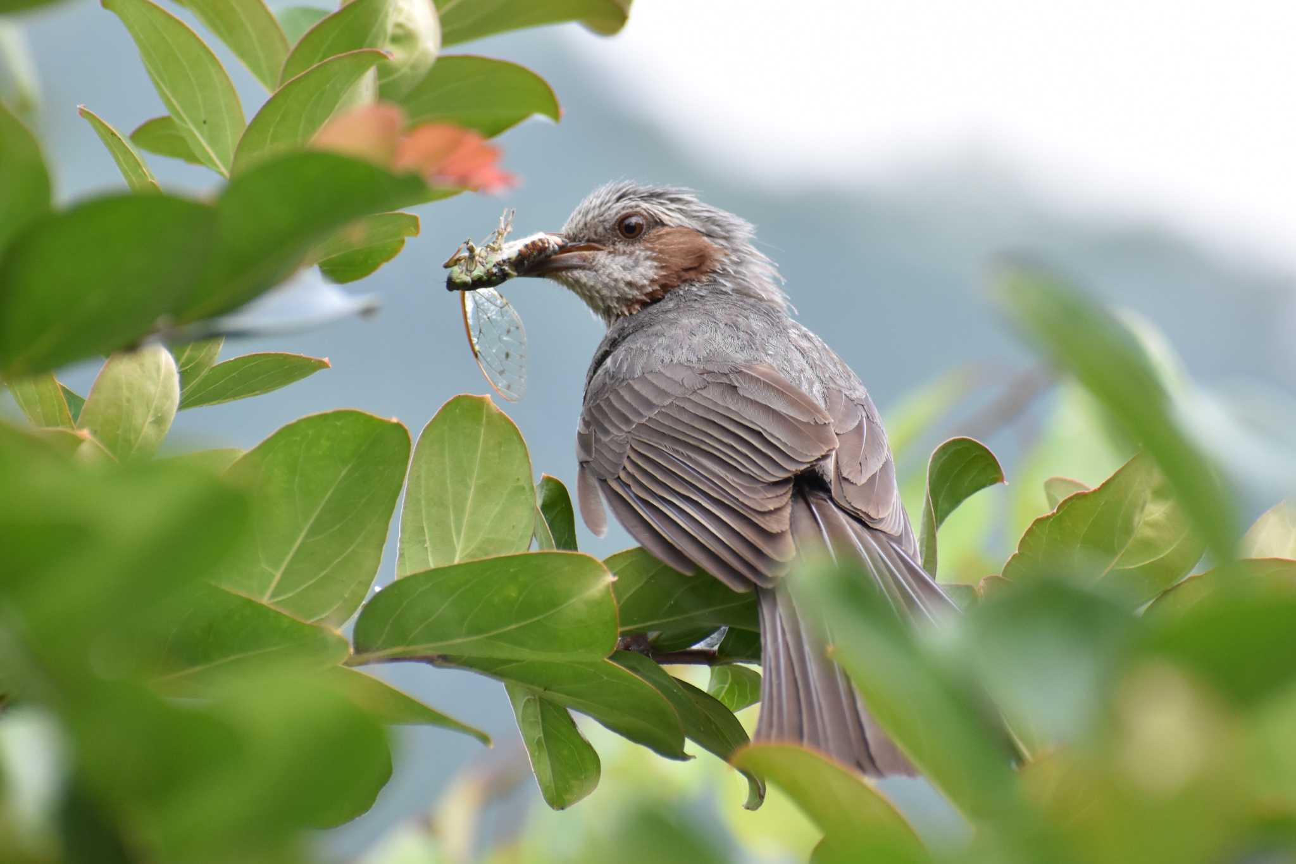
Input: Which is farther away in this picture, the pale green leaf at (495, 611) or the blurred leaf at (1121, 390)?
Output: the pale green leaf
Input: The spot at (371, 524) is how far from the camera? Round it. Write numbers in words.
Output: fifty-five centimetres
Input: Along the viewing direction, how far away is the spot at (247, 257)? Round it. Write numbers in words.
Output: forty-four centimetres
Input: how far is it the blurred leaf at (1121, 390) to the pale green leaf at (495, 611)
Round it. Write numbers in words.
Output: twenty-three centimetres
